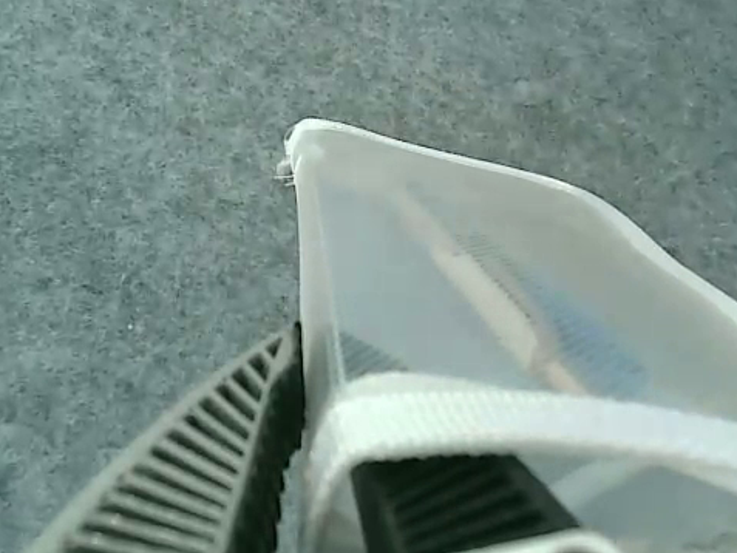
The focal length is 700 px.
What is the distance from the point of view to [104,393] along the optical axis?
0.266m

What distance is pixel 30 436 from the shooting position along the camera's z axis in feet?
0.846

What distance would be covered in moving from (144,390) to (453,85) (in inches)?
7.79

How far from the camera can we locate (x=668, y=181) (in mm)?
342

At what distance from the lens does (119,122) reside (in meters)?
0.300

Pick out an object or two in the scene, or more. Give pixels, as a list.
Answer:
- translucent white pouch [536, 312]

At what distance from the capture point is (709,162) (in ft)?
1.149

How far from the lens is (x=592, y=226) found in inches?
12.24

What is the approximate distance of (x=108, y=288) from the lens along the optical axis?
0.277m

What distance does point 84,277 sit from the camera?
277 mm

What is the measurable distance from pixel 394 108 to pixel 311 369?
215 mm

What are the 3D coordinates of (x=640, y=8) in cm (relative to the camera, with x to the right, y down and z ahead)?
(14.6, -14.4, 37.2)

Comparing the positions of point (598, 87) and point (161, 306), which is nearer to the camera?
point (161, 306)

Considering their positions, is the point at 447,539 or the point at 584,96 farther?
the point at 584,96

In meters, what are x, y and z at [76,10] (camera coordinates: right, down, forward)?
(-0.131, -0.119, 0.315)

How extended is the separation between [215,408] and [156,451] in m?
0.013

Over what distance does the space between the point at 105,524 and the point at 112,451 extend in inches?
7.38

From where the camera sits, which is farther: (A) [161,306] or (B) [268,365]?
(A) [161,306]
